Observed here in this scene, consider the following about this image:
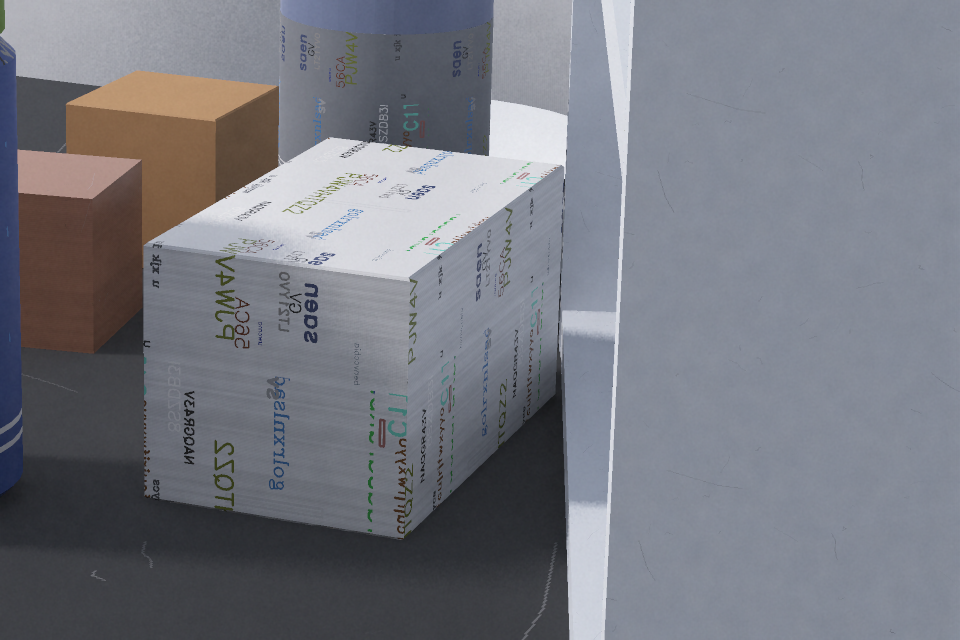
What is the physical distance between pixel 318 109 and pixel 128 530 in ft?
0.61

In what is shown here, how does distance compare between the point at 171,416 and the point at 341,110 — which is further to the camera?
the point at 341,110

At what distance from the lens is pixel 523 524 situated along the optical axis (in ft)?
2.56

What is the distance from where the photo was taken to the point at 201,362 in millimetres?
771

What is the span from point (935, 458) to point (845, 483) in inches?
0.59

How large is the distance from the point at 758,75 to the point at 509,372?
1.255 ft

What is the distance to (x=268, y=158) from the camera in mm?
1014

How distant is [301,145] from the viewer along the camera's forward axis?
35.96 inches

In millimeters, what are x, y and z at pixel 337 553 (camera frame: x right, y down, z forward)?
(-37, 60, 756)

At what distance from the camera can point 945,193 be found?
0.46 m

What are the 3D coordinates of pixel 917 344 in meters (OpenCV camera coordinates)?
(0.070, 0.004, 0.469)

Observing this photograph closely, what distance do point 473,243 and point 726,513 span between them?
1.039 ft

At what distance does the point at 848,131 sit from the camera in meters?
0.46

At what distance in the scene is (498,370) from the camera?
0.82m

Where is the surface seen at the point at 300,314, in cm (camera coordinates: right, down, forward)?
(-4.6, -0.1, 75.7)

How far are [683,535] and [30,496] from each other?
0.34 metres

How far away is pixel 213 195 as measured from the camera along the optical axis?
97.4 centimetres

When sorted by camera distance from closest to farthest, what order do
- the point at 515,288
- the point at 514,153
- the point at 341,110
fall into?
the point at 515,288 → the point at 341,110 → the point at 514,153

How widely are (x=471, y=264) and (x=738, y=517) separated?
31.7 cm

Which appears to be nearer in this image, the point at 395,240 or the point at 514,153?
the point at 395,240

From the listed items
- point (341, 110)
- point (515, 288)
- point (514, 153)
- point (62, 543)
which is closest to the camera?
point (62, 543)

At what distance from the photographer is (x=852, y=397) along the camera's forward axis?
0.47 metres
